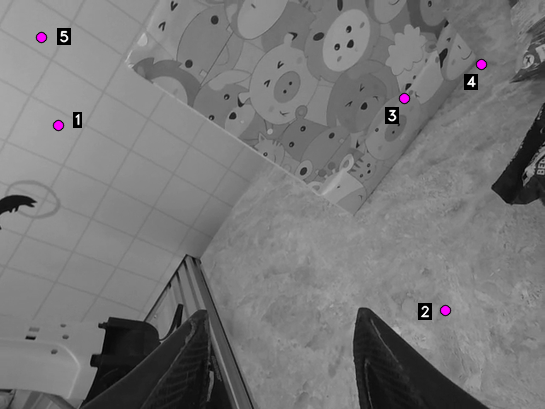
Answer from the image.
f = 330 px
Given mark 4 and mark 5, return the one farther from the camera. mark 5
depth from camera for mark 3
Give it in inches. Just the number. 12.8
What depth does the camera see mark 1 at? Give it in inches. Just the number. 21.6
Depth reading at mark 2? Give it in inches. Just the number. 9.9
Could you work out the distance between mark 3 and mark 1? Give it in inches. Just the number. 21.2
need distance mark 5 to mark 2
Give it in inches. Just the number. 25.4
